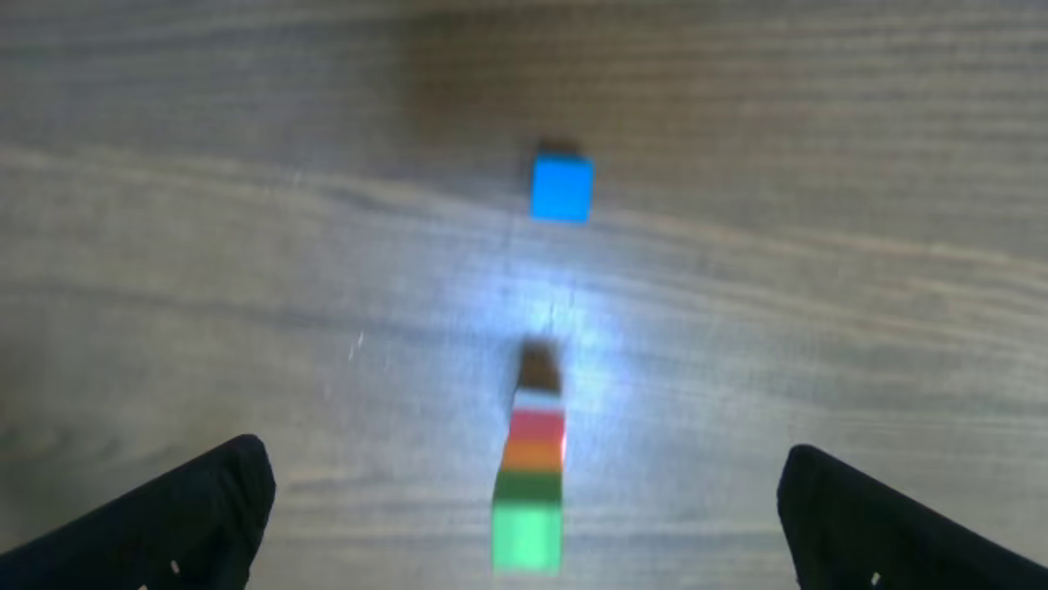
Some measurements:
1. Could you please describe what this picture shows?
Seen from above between two dark gripper fingers, a stack of colourful blocks with a green one on top stands on a wood-grained surface, with a separate blue cube beyond it.
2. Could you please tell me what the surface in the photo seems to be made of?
Wood, or a wood-look material
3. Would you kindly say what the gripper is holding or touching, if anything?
The gripper does not appear to be holding anything, as its two fingers are open and apart.
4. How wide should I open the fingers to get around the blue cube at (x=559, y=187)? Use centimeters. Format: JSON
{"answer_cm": 2.8}
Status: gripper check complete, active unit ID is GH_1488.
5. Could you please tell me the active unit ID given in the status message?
The active unit ID is GH_1488.
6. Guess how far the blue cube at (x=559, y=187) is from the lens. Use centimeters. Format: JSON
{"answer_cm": 24.3}
